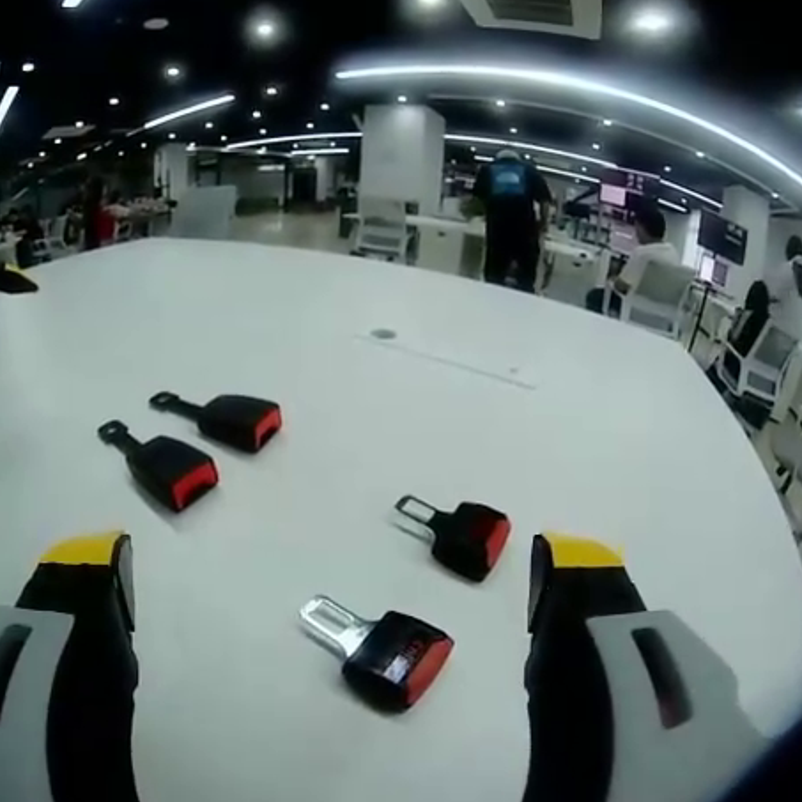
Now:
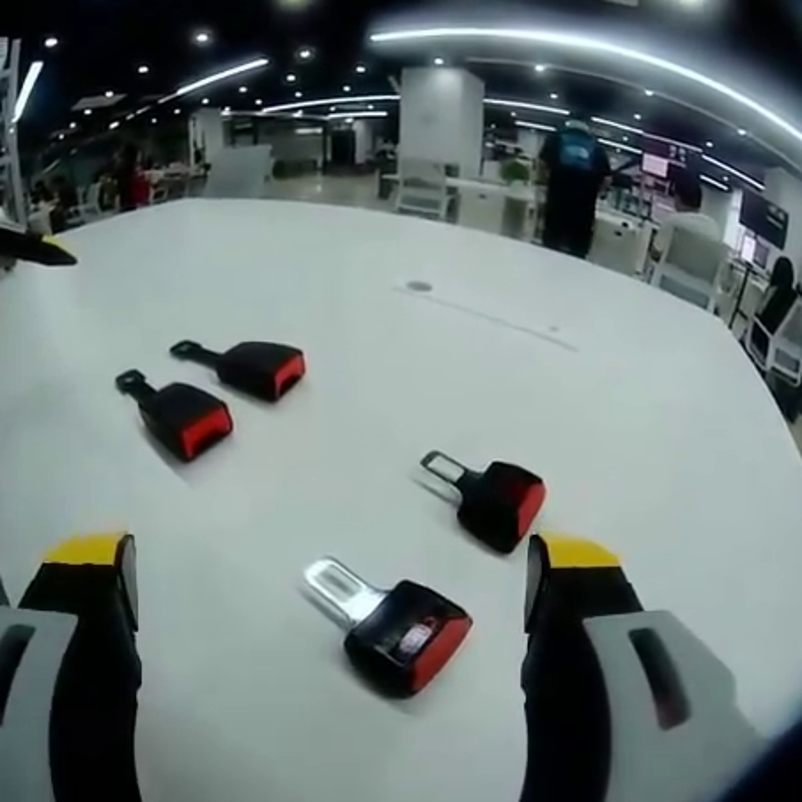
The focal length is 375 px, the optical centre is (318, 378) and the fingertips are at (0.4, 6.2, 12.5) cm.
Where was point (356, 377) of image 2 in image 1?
[329, 427]
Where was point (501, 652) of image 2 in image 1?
[482, 668]
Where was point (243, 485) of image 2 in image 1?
[233, 534]
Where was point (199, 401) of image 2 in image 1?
[185, 454]
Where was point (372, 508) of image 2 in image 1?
[354, 550]
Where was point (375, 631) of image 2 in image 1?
[369, 656]
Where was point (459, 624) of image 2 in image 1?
[442, 645]
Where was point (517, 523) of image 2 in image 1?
[487, 555]
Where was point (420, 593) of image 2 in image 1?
[405, 621]
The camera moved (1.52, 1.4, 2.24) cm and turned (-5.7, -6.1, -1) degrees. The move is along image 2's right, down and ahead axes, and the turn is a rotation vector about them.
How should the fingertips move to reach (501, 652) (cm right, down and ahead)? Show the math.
Same point in image 1: (482, 668)
Lens distortion: too large to triangulate
Depth by eye ≈ 14.4 cm
Right of the camera ≈ 10.0 cm
Down from the camera ≈ 14.9 cm
From the fingertips = (right, down, depth) - fingertips = (10.0, 14.9, 14.4) - (0.4, 6.2, 12.5) = (9.6, 8.7, 1.9) cm
Between the fingers? no
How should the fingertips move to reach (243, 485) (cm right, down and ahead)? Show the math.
Same point in image 1: (233, 534)
Lens distortion: too large to triangulate
Depth by eye ≈ 25.5 cm
Right of the camera ≈ -5.3 cm
Down from the camera ≈ 7.7 cm
From the fingertips = (right, down, depth) - fingertips = (-5.3, 7.7, 25.5) - (0.4, 6.2, 12.5) = (-5.7, 1.5, 13.0) cm
Between the fingers? no
